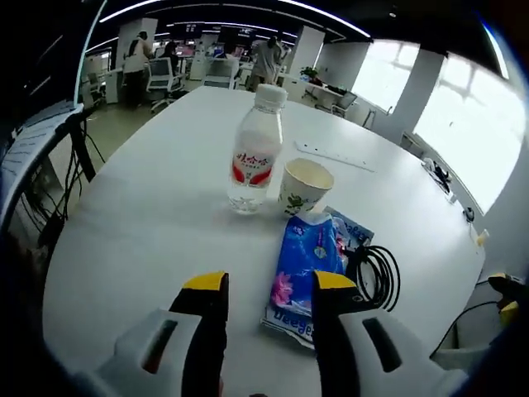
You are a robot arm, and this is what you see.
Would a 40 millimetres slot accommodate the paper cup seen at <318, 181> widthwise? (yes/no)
no
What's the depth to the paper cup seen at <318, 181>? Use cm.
24.8
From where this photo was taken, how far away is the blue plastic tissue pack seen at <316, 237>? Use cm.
21.7
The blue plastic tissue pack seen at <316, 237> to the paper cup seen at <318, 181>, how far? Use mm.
82
